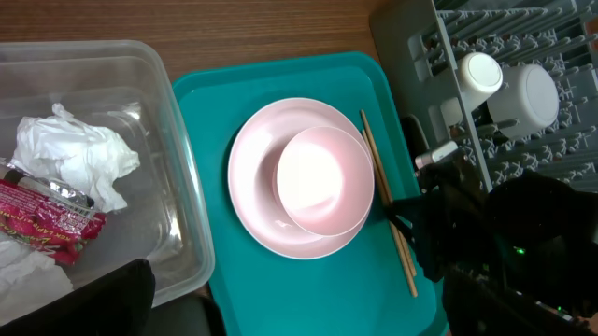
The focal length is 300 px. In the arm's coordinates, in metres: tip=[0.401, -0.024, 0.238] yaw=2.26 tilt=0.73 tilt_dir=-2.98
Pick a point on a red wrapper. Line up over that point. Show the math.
Red wrapper: pixel (50, 224)
Where the gripper would land: (218, 242)
Offset right in the image: about -0.118 m
Offset up in the image: about 0.011 m
Image right, in the arm's axes = (cos(yaw), sin(yaw)) = (cos(2.26), sin(2.26)) = (-0.636, 0.772)
Image up, in the arm's axes = (-sin(yaw), cos(yaw)) = (-0.772, -0.636)
Move = offset right * image right + offset up * image up = -0.118 * (-0.636, 0.772) + 0.011 * (-0.772, -0.636) = (0.067, -0.098) m
Goal = tip + move = (0.401, -0.024) + (0.067, -0.098) = (0.468, -0.122) m
Distance to move = sqrt(0.067^2 + (-0.098)^2) = 0.119 m
Lined up before moving (within 0.02 m)? 0.119 >= 0.02, so no
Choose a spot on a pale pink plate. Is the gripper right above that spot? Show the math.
Pale pink plate: pixel (293, 115)
Where the gripper would land: (218, 242)
Offset right in the image: about 0.095 m
Offset up in the image: about 0.141 m
Image right, in the arm's axes = (cos(yaw), sin(yaw)) = (cos(2.26), sin(2.26)) = (-0.636, 0.772)
Image up, in the arm's axes = (-sin(yaw), cos(yaw)) = (-0.772, -0.636)
Move = offset right * image right + offset up * image up = 0.095 * (-0.636, 0.772) + 0.141 * (-0.772, -0.636) = (-0.169, -0.016) m
Goal = tip + move = (0.401, -0.024) + (-0.169, -0.016) = (0.232, -0.040) m
Distance to move = sqrt((-0.169)^2 + (-0.016)^2) = 0.170 m
Lined up (within 0.02 m)? 0.170 >= 0.02, so no
